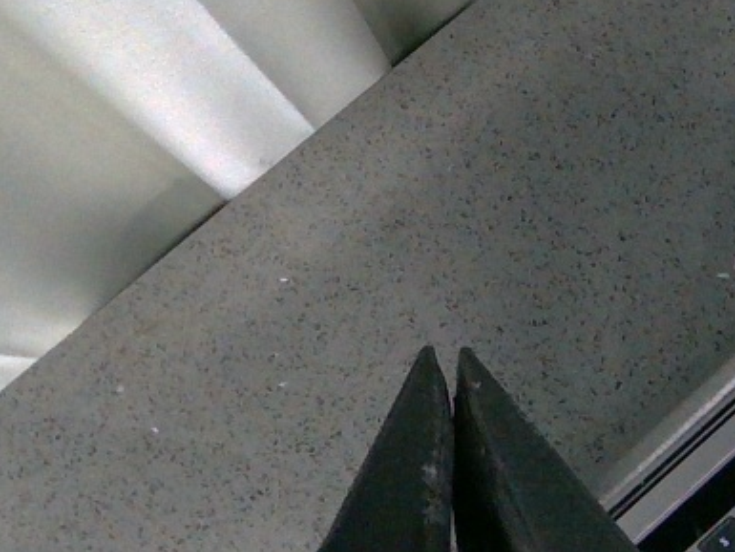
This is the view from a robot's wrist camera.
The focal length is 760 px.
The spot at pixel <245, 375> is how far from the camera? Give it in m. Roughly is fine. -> 0.37 m, roughly.
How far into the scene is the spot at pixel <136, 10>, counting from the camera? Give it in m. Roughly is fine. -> Estimated at 0.27 m.
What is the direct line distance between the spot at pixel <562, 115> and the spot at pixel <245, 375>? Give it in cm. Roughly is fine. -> The distance is about 19 cm.
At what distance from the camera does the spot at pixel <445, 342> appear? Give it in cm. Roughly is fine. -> About 34 cm from the camera.
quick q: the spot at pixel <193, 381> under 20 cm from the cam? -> nope
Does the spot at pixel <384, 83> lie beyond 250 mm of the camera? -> yep
